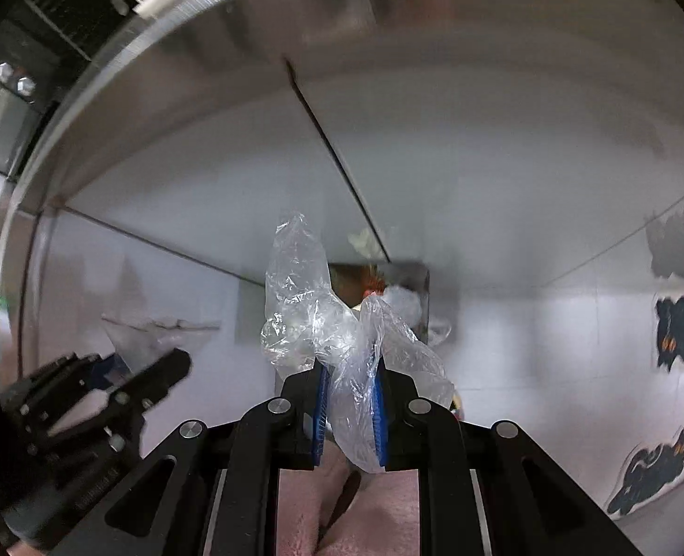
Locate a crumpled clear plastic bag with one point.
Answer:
[318, 320]

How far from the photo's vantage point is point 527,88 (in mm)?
108

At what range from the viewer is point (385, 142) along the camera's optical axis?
0.589ft

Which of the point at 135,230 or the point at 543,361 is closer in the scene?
the point at 135,230

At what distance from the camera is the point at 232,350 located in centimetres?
64.3

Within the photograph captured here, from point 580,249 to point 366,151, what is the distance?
0.381 metres

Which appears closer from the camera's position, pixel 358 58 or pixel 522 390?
pixel 358 58

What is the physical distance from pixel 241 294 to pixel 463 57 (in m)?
0.676

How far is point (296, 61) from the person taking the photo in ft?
0.378

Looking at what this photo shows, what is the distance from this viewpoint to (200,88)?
0.127 metres

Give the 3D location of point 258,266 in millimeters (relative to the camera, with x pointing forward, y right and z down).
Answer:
(551, -164, -23)

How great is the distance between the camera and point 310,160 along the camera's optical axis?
8.11 inches

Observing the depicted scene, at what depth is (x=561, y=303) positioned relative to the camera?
2.124ft

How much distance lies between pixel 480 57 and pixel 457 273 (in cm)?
46.8

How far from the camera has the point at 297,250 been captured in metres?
0.123

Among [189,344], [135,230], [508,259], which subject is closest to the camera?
[135,230]

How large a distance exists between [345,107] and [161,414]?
21.67 inches

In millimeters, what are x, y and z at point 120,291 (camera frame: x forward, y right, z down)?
(351, -345, 19)
